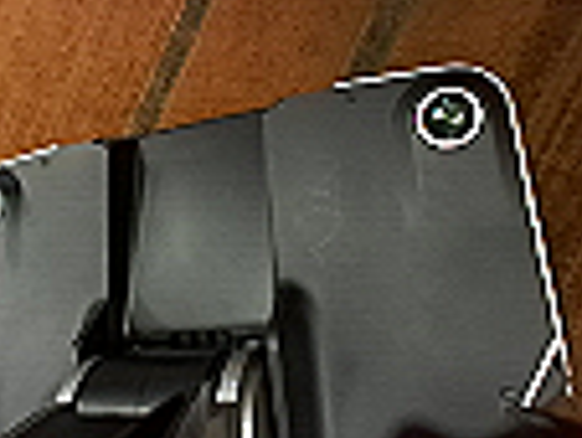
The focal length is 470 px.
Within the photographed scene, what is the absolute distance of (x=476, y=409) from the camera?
37.8 centimetres

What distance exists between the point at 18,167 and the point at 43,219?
81 mm

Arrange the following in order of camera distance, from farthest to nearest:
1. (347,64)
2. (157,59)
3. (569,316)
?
(157,59) > (347,64) > (569,316)

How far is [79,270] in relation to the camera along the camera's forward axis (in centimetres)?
50.4

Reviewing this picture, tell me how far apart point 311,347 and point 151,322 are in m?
0.179

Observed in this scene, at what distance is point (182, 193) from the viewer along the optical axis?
0.510 m

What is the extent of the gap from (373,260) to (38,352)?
0.372 m

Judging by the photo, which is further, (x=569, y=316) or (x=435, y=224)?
(x=569, y=316)

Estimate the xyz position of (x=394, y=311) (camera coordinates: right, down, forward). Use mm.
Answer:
(88, 79, 400)

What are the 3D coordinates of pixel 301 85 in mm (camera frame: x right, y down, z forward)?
(16, -212, 731)

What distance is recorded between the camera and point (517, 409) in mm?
369

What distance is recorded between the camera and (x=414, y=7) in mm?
689

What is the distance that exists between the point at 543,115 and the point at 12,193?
0.683 m

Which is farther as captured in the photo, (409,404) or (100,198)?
(100,198)

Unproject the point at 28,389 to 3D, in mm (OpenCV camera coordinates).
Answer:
(-282, 183, 497)

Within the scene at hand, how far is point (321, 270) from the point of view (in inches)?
16.57

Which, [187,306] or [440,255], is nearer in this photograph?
[440,255]

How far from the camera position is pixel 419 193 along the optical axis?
0.409 m

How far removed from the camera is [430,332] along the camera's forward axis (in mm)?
392

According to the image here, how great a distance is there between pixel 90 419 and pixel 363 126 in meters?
0.332

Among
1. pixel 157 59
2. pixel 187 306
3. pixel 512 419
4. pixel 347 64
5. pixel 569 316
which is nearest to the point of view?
pixel 512 419

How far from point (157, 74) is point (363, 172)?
54.1 cm

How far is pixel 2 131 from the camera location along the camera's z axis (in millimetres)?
912
